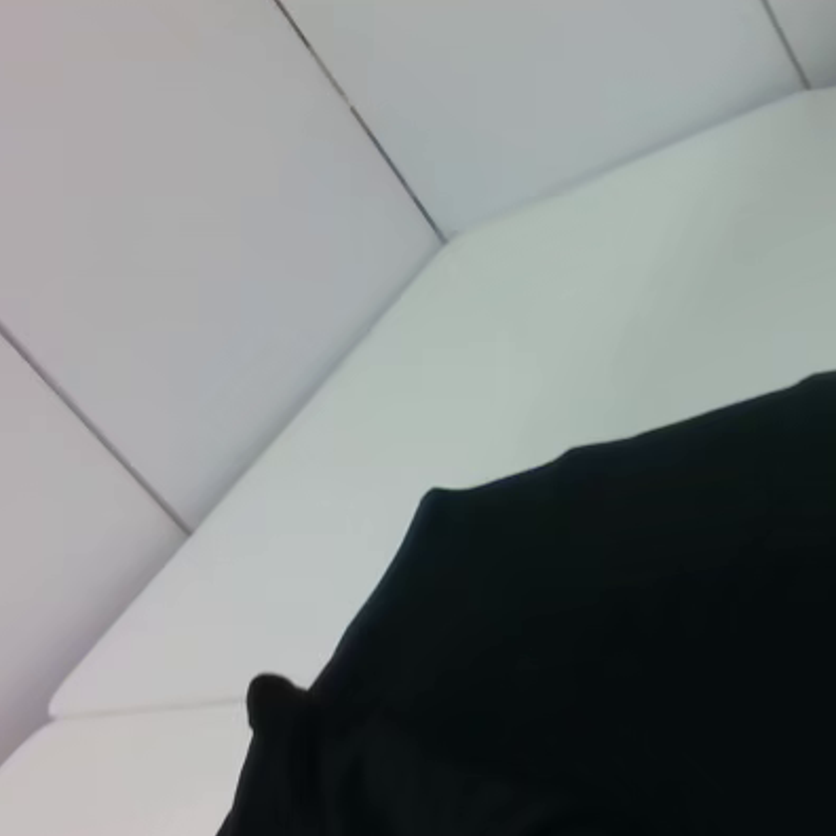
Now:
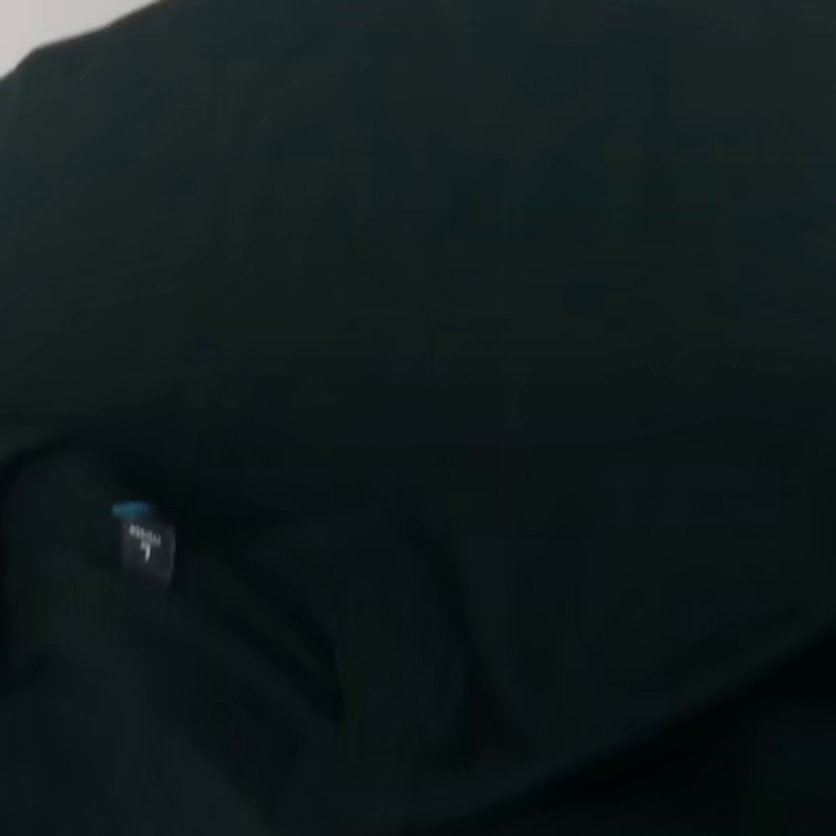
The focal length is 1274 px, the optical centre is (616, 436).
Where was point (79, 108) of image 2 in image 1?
[606, 506]
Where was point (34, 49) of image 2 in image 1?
[570, 449]
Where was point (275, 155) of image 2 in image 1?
[780, 571]
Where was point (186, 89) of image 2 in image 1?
[701, 502]
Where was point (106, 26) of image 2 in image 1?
[632, 439]
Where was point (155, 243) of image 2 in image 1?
[669, 633]
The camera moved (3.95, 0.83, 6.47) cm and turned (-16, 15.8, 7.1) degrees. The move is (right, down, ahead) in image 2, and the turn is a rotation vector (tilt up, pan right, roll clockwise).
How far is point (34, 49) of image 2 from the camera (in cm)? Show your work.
Same point in image 1: (570, 449)
Lens distortion: too large to triangulate
Depth: about 61.2 cm
